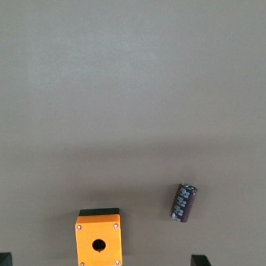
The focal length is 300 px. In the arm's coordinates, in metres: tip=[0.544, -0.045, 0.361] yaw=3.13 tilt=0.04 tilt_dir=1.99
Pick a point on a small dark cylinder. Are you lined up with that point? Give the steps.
Small dark cylinder: at (184, 201)
Where the gripper would land: (112, 154)
Gap right in the image ≈ 0.123 m
Gap up in the image ≈ -0.084 m
Image right, in the arm's axes = (cos(yaw), sin(yaw)) = (cos(3.13), sin(3.13)) = (-1.000, 0.012)
Image up, in the arm's axes = (-sin(yaw), cos(yaw)) = (-0.012, -1.000)
Move = gap right × image right + gap up × image up = 0.123 × (-1.000, 0.012) + (-0.084) × (-0.012, -1.000) = (-0.122, 0.085) m
Goal = tip + move = (0.544, -0.045) + (-0.122, 0.085) = (0.422, 0.040) m
Length of the move = √((-0.122)² + 0.085²) = 0.149 m
Lined up (within 0.02 m)? 0.149 ≥ 0.02, so no
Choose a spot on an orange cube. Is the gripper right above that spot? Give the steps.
Orange cube: at (99, 239)
Where the gripper would land: (112, 154)
Gap right in the image ≈ -0.024 m
Gap up in the image ≈ -0.137 m
Image right, in the arm's axes = (cos(yaw), sin(yaw)) = (cos(3.13), sin(3.13)) = (-1.000, 0.012)
Image up, in the arm's axes = (-sin(yaw), cos(yaw)) = (-0.012, -1.000)
Move = gap right × image right + gap up × image up = -0.024 × (-1.000, 0.012) + (-0.137) × (-0.012, -1.000) = (0.026, 0.137) m
Goal = tip + move = (0.544, -0.045) + (0.026, 0.137) = (0.570, 0.092) m
Length of the move = √(0.026² + 0.137²) = 0.139 m
Lined up (within 0.02 m)? 0.139 ≥ 0.02, so no
